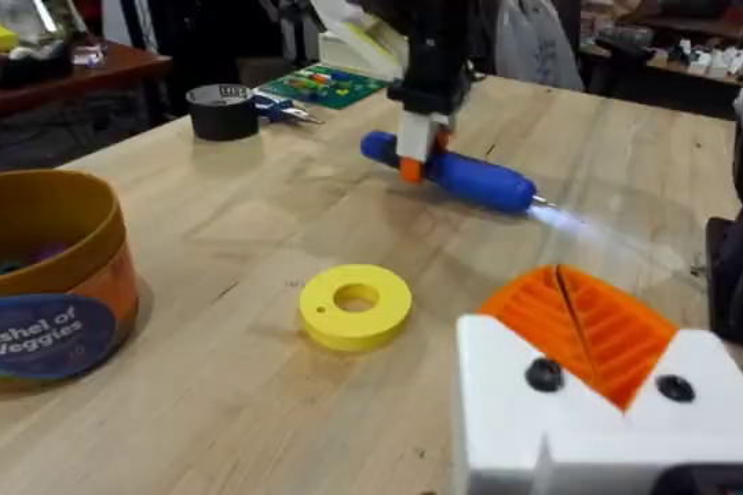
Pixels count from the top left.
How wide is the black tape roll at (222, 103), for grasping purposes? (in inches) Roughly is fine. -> 3 in
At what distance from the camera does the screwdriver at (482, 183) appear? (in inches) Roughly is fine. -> 22 in
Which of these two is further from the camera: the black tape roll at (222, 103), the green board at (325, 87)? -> the green board
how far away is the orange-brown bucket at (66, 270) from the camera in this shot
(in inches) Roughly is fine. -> 12 in
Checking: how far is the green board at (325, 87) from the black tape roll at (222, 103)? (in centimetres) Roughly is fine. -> 24 cm
